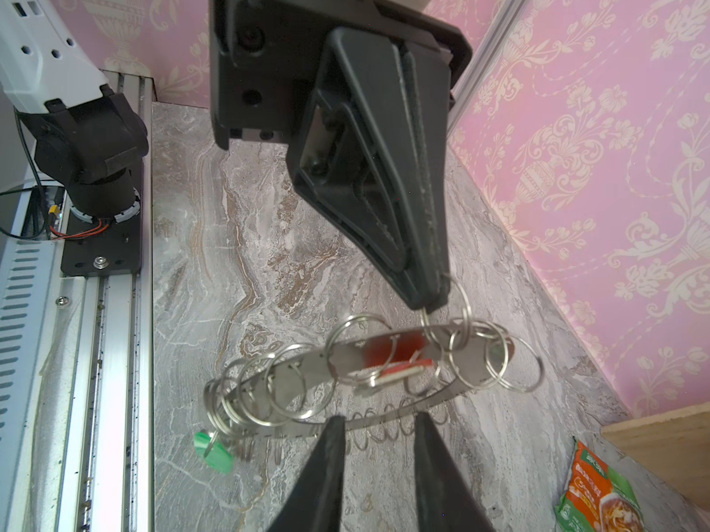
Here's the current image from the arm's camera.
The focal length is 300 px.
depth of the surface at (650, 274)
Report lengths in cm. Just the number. 49.3
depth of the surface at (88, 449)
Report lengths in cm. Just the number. 29.3
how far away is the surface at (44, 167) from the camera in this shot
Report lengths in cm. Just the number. 31.9
